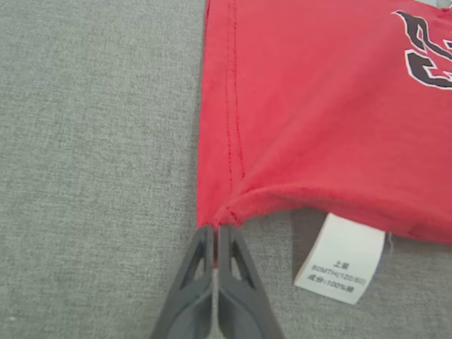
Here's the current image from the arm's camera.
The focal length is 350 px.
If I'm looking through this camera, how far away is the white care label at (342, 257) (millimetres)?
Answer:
122mm
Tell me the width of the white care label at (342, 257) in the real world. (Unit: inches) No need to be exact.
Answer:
1in
